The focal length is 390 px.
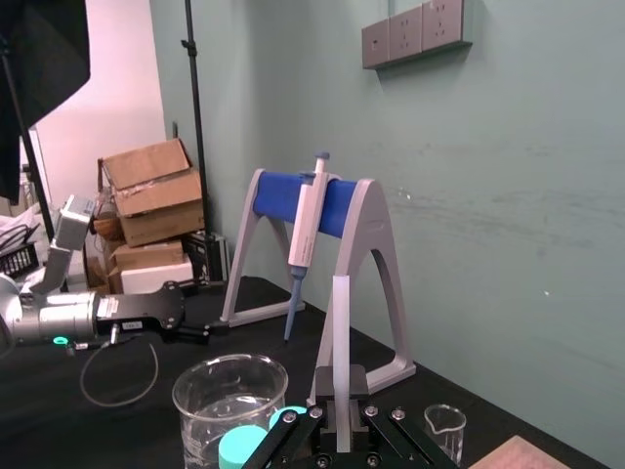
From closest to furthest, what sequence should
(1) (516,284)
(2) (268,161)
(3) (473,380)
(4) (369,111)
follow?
(1) (516,284)
(3) (473,380)
(4) (369,111)
(2) (268,161)

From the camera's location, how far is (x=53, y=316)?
42.1 cm

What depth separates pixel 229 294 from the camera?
677 millimetres

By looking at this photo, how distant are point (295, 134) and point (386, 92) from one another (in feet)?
1.33

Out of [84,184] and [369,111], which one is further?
[84,184]

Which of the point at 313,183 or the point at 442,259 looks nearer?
the point at 313,183

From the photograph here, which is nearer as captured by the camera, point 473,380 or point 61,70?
point 473,380

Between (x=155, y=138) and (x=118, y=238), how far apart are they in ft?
2.65

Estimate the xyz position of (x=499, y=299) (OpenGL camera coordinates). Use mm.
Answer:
(348, -112, -727)

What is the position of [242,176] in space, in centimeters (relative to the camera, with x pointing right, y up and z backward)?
(-30.4, 26.6, -159.0)

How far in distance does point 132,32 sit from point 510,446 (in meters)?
2.85

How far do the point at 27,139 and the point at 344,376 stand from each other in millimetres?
1333

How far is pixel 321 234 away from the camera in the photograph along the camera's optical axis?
1178 millimetres

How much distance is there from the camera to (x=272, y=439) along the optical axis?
0.13m

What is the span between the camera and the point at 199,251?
1.84m

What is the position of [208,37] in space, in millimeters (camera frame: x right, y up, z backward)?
(-471, 887, -1665)

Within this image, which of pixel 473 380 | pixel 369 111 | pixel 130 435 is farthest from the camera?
pixel 369 111

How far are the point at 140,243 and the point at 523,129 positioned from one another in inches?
66.61

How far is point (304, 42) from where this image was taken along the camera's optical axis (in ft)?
3.62

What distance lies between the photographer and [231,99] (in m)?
1.56

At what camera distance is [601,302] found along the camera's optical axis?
58.7 centimetres

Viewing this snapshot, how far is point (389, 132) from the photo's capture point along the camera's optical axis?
891mm

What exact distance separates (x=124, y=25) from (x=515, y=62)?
2.51 meters
